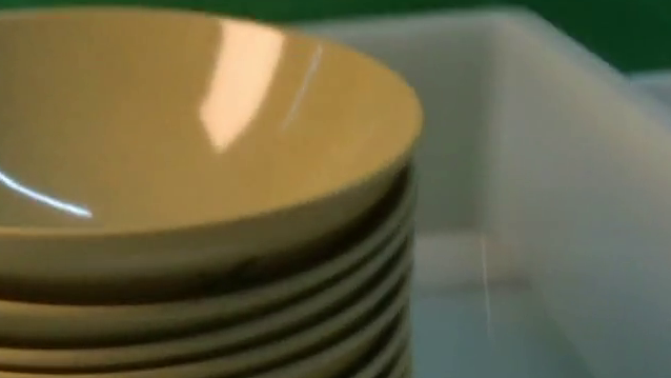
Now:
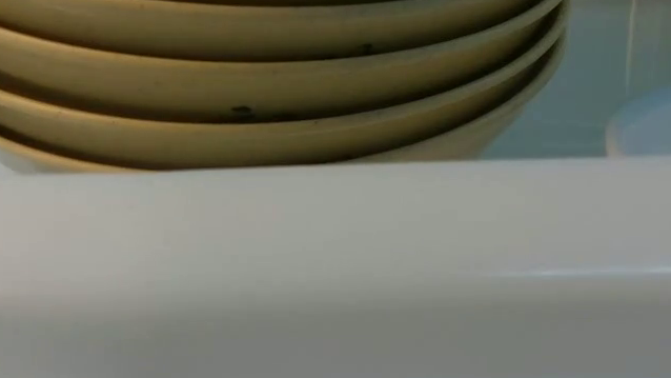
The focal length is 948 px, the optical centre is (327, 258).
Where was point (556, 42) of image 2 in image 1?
out of view
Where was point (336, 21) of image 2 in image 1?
out of view
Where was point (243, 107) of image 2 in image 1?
out of view
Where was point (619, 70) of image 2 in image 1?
[471, 356]
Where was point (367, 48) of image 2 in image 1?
out of view
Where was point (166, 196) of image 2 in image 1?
out of view
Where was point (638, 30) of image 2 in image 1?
[486, 312]
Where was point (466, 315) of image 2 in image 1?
out of view
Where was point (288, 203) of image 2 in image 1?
out of view
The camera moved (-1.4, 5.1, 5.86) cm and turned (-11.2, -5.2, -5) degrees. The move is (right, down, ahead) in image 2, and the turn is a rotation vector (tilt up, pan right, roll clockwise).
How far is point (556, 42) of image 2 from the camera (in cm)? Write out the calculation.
In image 1: out of view, so can't triangulate
Estimated depth ≈ 27.3 cm
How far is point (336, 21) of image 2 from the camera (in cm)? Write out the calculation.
In image 1: out of view, so can't triangulate
Estimated depth ≈ 21.4 cm
